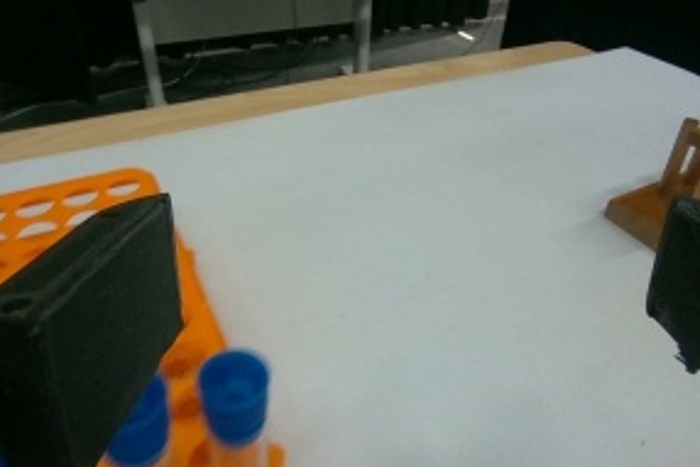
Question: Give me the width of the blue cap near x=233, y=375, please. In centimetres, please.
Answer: Something like 1.4 centimetres.

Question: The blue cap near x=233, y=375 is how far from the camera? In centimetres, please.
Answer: I'd estimate 12.1 centimetres.

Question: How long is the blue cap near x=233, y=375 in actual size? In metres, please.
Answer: around 0.022 metres

